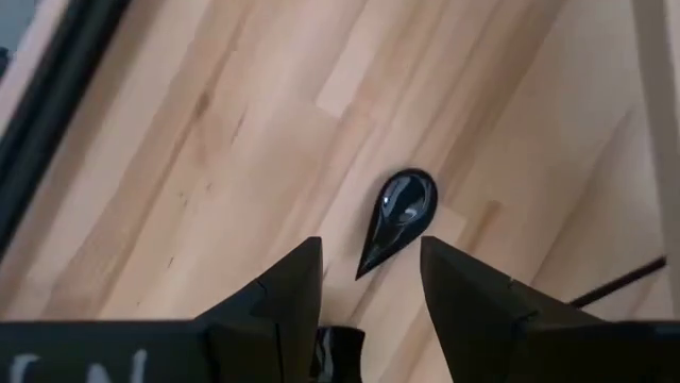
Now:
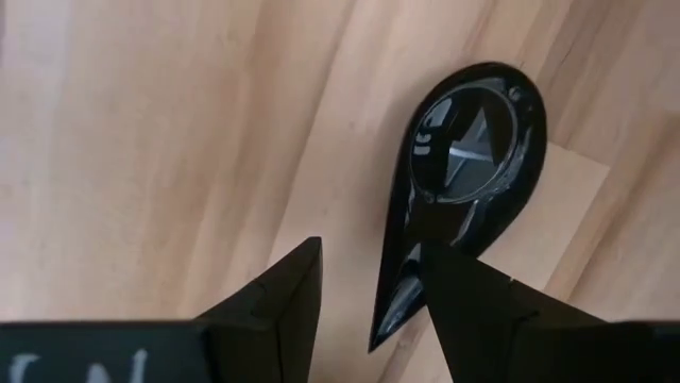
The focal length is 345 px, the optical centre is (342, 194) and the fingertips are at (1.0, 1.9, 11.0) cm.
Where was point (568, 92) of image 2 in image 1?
[449, 183]
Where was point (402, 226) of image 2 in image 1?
[377, 229]
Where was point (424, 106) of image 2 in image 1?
[389, 182]
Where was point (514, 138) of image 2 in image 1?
[425, 200]
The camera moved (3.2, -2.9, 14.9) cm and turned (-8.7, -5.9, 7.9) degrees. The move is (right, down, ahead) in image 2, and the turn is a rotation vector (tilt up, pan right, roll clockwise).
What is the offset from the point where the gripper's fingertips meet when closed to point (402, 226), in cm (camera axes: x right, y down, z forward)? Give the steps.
Same point in image 1: (377, 229)
Lens distortion: small
With the camera's turn undone = (377, 229) rotated by (8.7, 5.9, -7.9) degrees = (414, 169)
Parallax in y = 169 - 226 = -57 px
Pixels from centre = 169 - 194 = -25 px
Depth = (focal length * move down - pixels from centre * move ahead) / parallax = (345 * (-2.9) - (-25) * 14.9) / (-57) = (-1000.5 - (-372.5)) / (-57) = -628 / (-57) = 11.0 cm
Right of the camera = (x - centre x) * depth / focal length = (402 - 342) * 11.0 / 345 = 1.9 cm
Down from the camera = (y - centre y) * depth / focal length = (226 - 194) * 11.0 / 345 = 1.0 cm
Offset = (right, down, depth) - fingertips = (1.9, 1.0, 11.0) - (1.0, 1.9, 11.0) = (0.9, -0.9, 0.0) cm
Would closing now pinch that exact spot? yes
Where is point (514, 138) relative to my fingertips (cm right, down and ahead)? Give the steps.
Same point in image 1: (425, 200)
Lens distortion: too large to triangulate
Depth by eye ~ 10.7 cm
Right of the camera = (x - centre x) * depth / focal length = (514 - 342) * 10.7 / 345 = 5.3 cm
Down from the camera = (y - centre y) * depth / focal length = (138 - 194) * 10.7 / 345 = -1.7 cm
Offset = (right, down, depth) - fingertips = (5.3, -1.7, 10.7) - (1.0, 1.9, 11.0) = (4.3, -3.6, -0.3) cm
Would closing now pinch that exact spot? no
